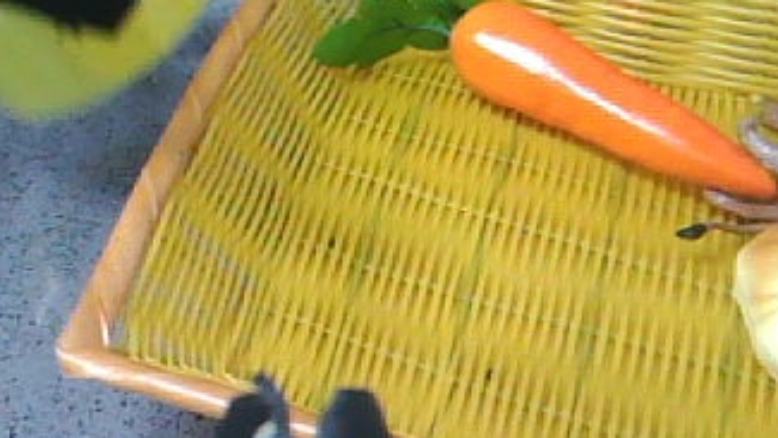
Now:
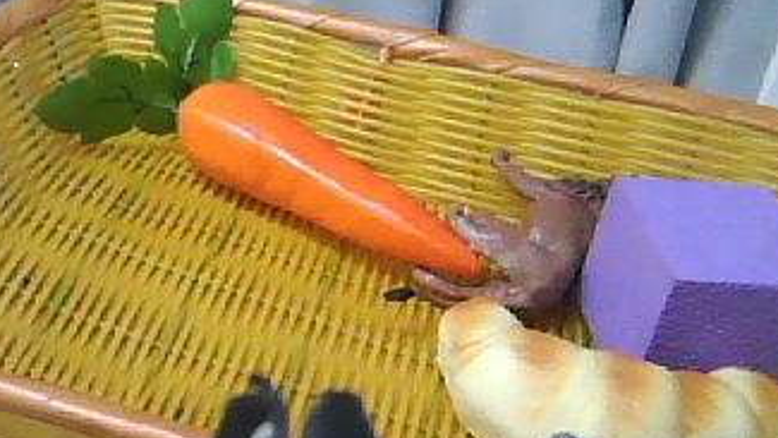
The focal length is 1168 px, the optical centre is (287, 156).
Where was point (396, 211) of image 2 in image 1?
[684, 136]
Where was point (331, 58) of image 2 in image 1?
out of view
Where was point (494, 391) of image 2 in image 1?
out of view
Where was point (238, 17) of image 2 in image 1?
out of view
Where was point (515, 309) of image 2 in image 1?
out of view
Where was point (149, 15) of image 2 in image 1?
out of view
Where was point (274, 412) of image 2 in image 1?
on the gripper
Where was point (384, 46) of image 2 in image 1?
out of view
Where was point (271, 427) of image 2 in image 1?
on the gripper
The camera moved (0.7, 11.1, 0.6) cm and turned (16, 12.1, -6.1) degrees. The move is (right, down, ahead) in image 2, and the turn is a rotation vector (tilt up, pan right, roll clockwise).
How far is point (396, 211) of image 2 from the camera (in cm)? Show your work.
Same point in image 1: (684, 136)
Lens distortion: small
Without the rotation = (684, 136) rotated by (-16, -12.1, 6.1) degrees = (415, 493)
Parallax in y = 493 - 211 = 282 px
Pixels from centre = 493 - 156 = 337 px
Depth = (focal length * move down - pixels from centre * move ahead) / parallax = (1168 * 11.1 - 337 * 0.6) / 282 = (12964.8 - 202.2) / 282 = 12762.6 / 282 = 45.3 cm
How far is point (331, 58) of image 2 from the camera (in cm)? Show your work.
Same point in image 1: out of view, so can't triangulate
Estimated depth ≈ 52.3 cm
